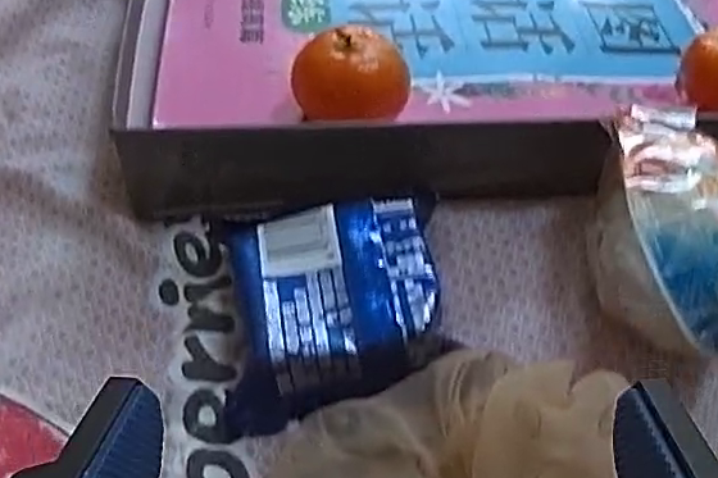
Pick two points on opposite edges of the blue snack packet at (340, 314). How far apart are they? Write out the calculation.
True size: about 5.1 cm
Opposite edges: (241, 326), (439, 303)
Apparent size = sqrt((439 - 241)^2 + (326 - 303)^2) = 199 px
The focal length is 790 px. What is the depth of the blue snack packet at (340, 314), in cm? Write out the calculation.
Distance = focal length * true size / apparent size = 790 * 5.1 / 199 = 20.2 cm
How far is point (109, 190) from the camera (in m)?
0.242
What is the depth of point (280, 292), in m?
0.202
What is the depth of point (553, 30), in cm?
31.5
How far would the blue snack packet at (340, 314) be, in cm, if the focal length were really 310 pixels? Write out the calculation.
Distance = focal length * true size / apparent size = 310 * 5.1 / 199 = 7.9 cm
